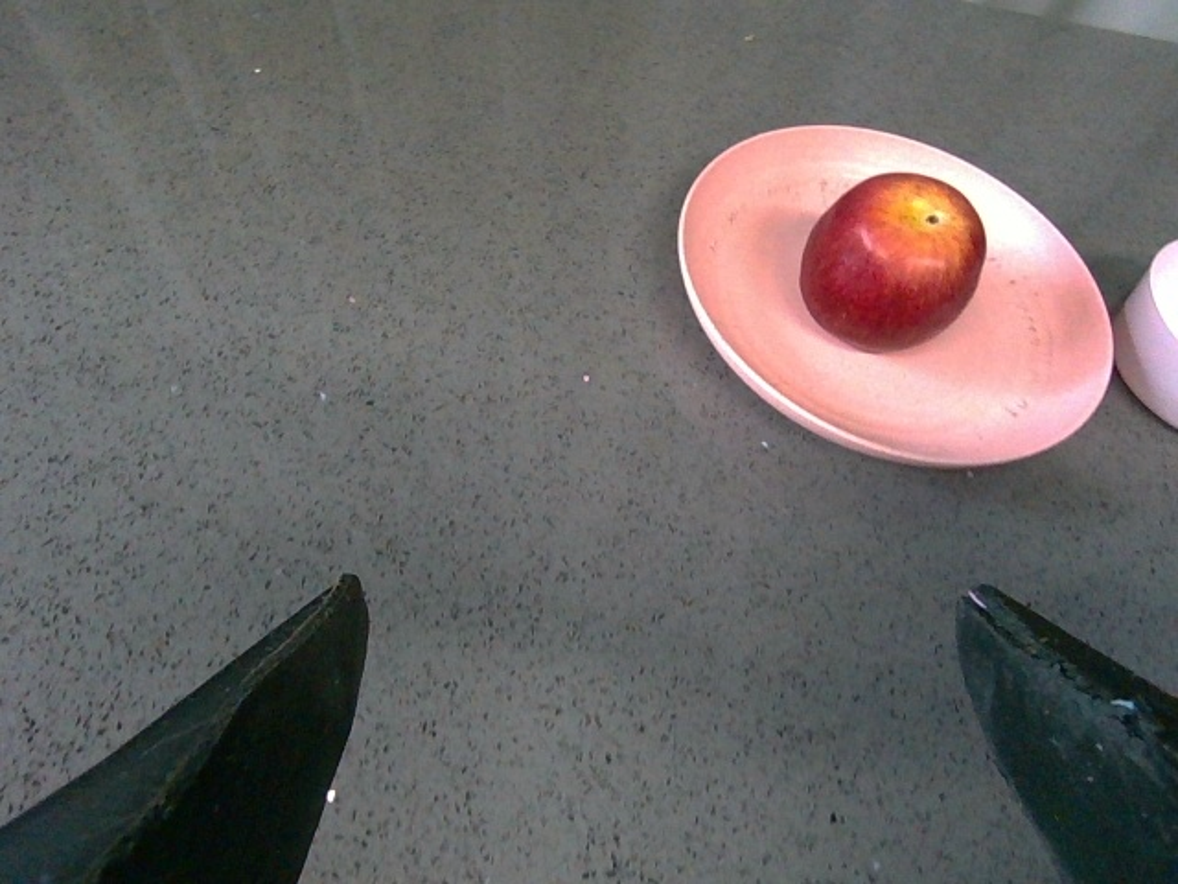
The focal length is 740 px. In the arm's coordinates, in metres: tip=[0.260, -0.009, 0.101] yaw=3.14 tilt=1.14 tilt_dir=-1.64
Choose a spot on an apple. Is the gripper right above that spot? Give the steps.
Apple: pixel (893, 256)
Going straight down, the gripper lands at: (529, 813)
Offset right in the picture ≈ 0.138 m
Offset up in the picture ≈ 0.208 m
Picture right, in the arm's axes = (cos(yaw), sin(yaw)) = (cos(3.14), sin(3.14)) = (-1.000, 0.002)
Picture up, in the arm's axes = (-sin(yaw), cos(yaw)) = (-0.002, -1.000)
Move = offset right × picture right + offset up × picture up = 0.138 × (-1.000, 0.002) + 0.208 × (-0.002, -1.000) = (-0.138, -0.208) m
Goal = tip + move = (0.260, -0.009) + (-0.138, -0.208) = (0.122, -0.217) m
Length of the move = √((-0.138)² + (-0.208)²) = 0.250 m
Lined up (within 0.02 m)? 0.250 ≥ 0.02, so no
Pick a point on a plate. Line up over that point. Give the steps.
Plate: pixel (1013, 378)
Going straight down, the gripper lands at: (529, 813)
Offset right in the picture ≈ 0.232 m
Offset up in the picture ≈ 0.201 m
Picture right, in the arm's axes = (cos(yaw), sin(yaw)) = (cos(3.14), sin(3.14)) = (-1.000, 0.002)
Picture up, in the arm's axes = (-sin(yaw), cos(yaw)) = (-0.002, -1.000)
Move = offset right × picture right + offset up × picture up = 0.232 × (-1.000, 0.002) + 0.201 × (-0.002, -1.000) = (-0.232, -0.201) m
Goal = tip + move = (0.260, -0.009) + (-0.232, -0.201) = (0.028, -0.210) m
Length of the move = √((-0.232)² + (-0.201)²) = 0.307 m
Lined up before the move (within 0.02 m)? 0.307 ≥ 0.02, so no
